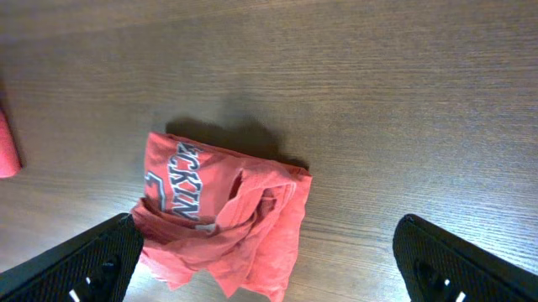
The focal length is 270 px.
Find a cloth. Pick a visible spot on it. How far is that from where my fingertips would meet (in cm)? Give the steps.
Where the fingertips would meet: at (265, 250), depth ≈ 9.5 cm
Cloth: at (230, 219), depth ≈ 26.9 cm
Forward = object depth - fingertip depth = 26.9 - 9.5 = 17.4 cm
Right of the fingertips ≈ -3.5 cm
Down from the fingertips ≈ 3.4 cm
Total distance = sqrt(forward^2 + right^2 + down^2) = sqrt(17.4^2 + (-3.5)^2 + 3.4^2) = 18.1 cm
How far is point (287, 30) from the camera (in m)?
0.308
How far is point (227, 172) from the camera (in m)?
0.295
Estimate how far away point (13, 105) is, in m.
0.506
